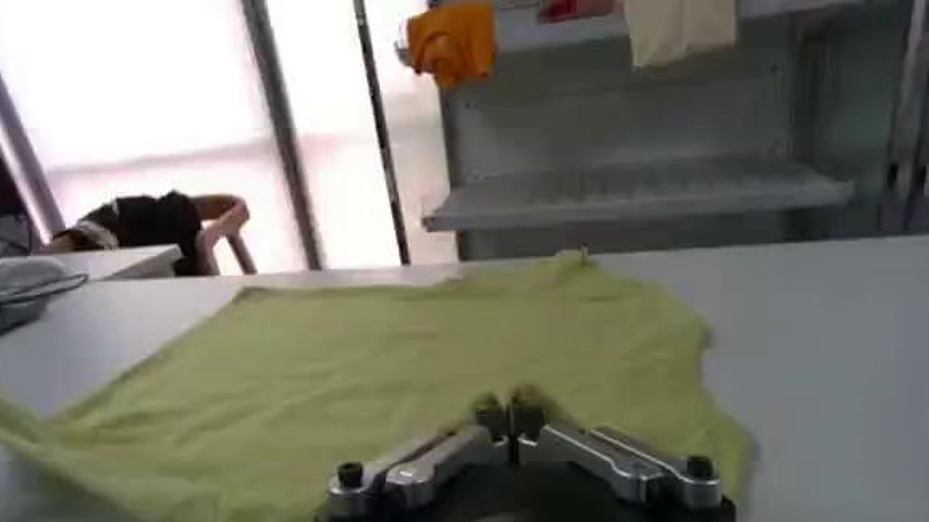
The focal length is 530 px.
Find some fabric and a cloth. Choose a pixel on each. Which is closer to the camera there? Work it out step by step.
Fabric: at (678, 29), depth ≈ 98.4 cm
Cloth: at (316, 375), depth ≈ 44.1 cm
Compare the depths: 44.1 < 98.4
Closer: cloth
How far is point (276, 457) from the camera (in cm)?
34.1
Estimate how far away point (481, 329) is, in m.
0.48
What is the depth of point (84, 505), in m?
0.32
